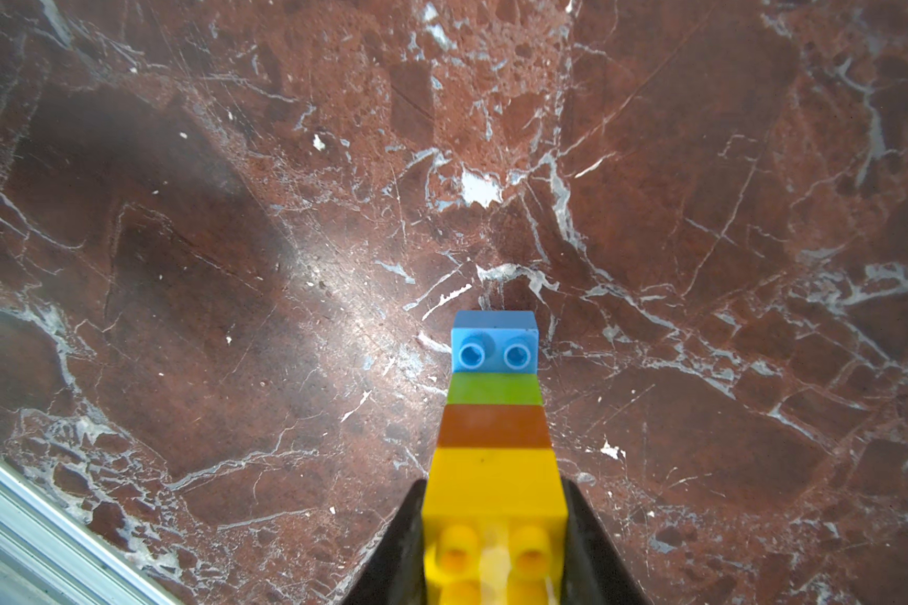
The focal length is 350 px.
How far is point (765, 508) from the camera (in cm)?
21.6
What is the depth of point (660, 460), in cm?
20.9
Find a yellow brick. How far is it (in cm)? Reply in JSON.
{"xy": [494, 503], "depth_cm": 7.9}
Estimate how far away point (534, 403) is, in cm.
11.1
